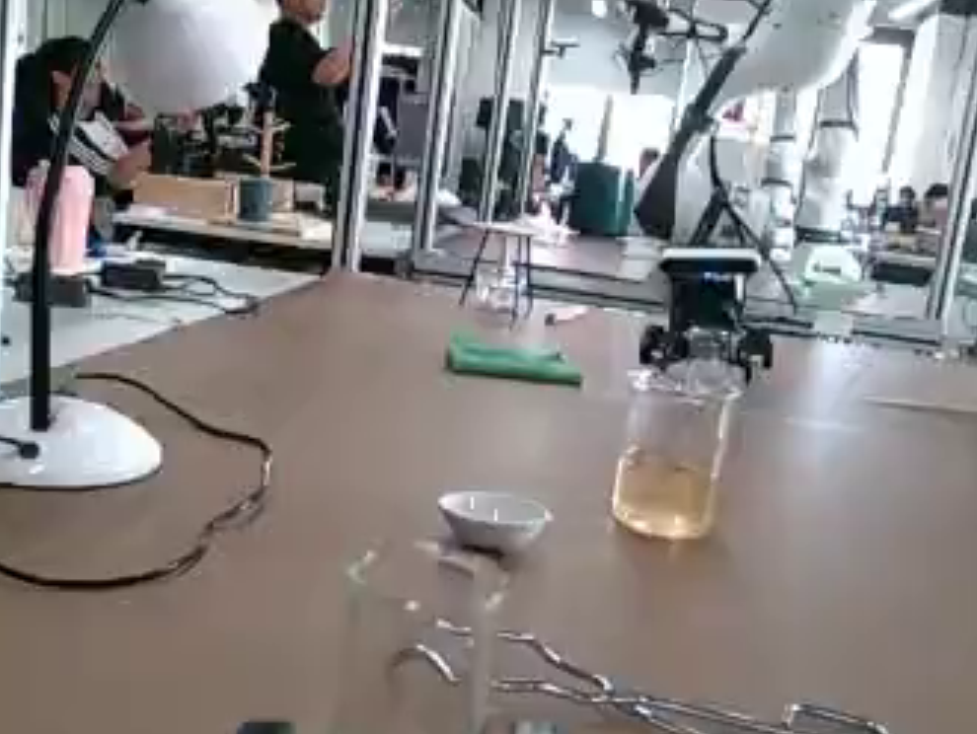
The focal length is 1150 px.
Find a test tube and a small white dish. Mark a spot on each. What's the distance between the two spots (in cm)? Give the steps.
Test tube: pixel (413, 685), depth: about 13.5 cm
Small white dish: pixel (492, 522), depth: about 66.7 cm
Difference in the image plane: about 4.0 cm
Depth difference = 66.7 - 13.5 = 53.2 cm
Distance = sqrt(difference in the image plane^2 + depth difference^2) = sqrt(4.0^2 + 53.2^2) = 53.4 cm
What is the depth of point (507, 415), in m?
1.056
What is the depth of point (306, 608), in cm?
56.8
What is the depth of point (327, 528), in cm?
68.8
